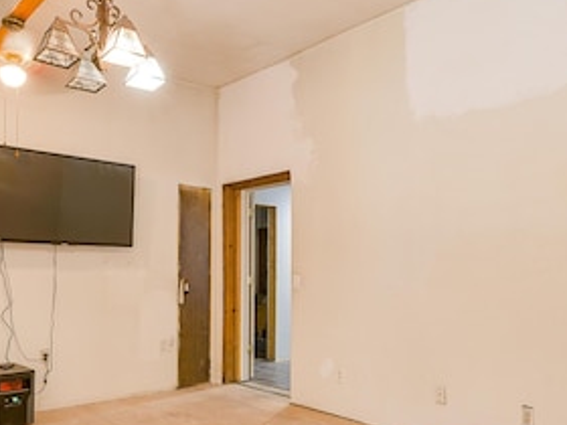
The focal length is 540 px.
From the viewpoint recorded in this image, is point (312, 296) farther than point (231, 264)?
No

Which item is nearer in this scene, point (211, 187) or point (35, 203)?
point (35, 203)

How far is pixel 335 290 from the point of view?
14.0ft

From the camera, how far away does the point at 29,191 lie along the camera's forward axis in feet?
13.4

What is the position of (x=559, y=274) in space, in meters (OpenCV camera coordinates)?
(1.52, 0.36, 3.14)

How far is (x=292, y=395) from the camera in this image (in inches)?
177

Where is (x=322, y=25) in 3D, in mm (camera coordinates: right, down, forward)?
(267, -1349, 4237)

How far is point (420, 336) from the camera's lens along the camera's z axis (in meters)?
3.67

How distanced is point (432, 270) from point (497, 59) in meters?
1.33

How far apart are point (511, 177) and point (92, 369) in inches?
138

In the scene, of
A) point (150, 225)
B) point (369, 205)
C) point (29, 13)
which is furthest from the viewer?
point (150, 225)

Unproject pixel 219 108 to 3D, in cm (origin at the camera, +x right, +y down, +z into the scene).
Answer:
(-67, -101, 559)

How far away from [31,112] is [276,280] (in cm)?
374

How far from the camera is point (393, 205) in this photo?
12.9 feet

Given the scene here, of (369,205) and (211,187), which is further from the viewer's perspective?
(211,187)

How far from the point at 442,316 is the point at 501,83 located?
146cm

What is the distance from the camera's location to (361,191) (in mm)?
4149

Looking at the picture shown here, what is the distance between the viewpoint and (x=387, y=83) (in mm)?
4063

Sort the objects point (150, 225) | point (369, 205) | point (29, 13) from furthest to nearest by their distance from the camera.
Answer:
point (150, 225), point (369, 205), point (29, 13)

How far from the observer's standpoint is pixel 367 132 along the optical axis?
13.6 ft

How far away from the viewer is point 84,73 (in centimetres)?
343

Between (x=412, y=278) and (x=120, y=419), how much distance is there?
238cm

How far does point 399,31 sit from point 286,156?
134 centimetres
